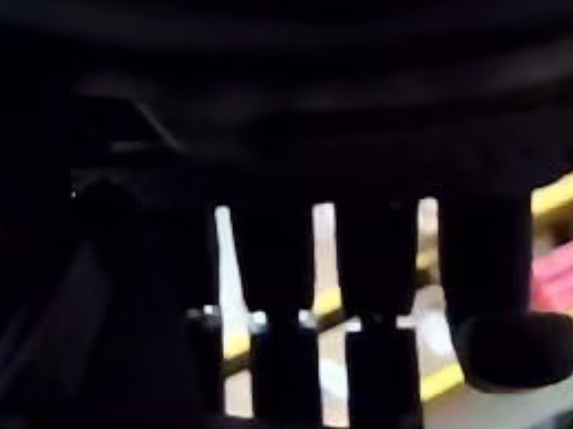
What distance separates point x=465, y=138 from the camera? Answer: 0.065 m
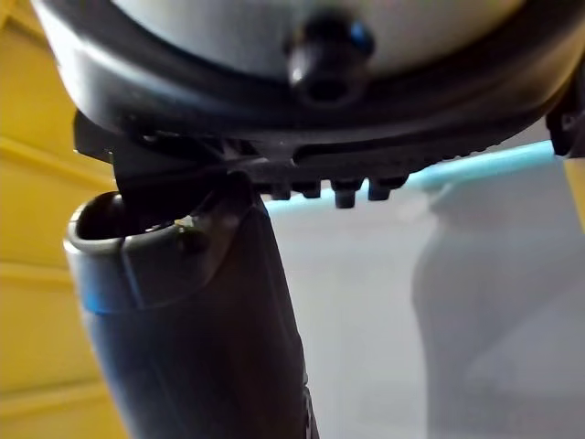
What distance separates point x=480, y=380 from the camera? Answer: 0.178 m
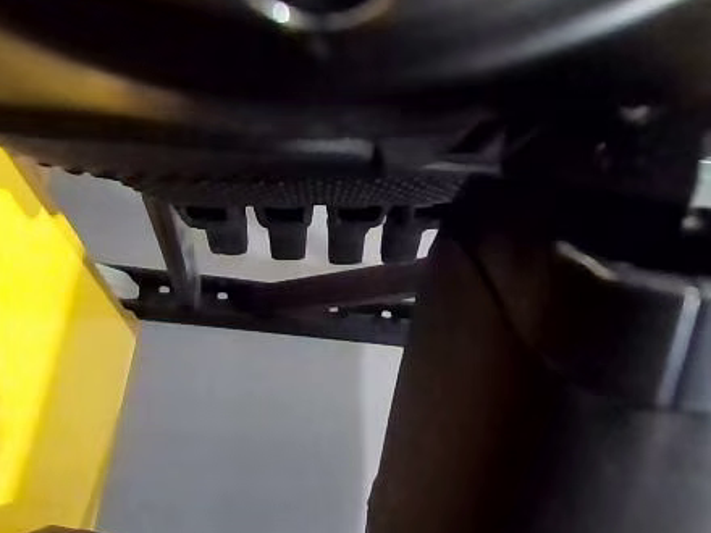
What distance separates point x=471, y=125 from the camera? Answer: 0.054 m
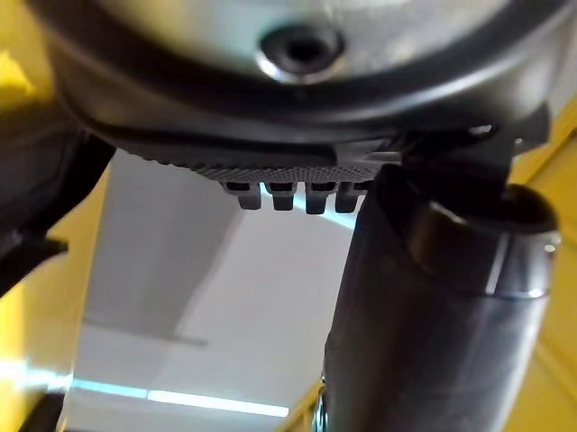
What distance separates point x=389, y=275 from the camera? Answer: 0.053 m
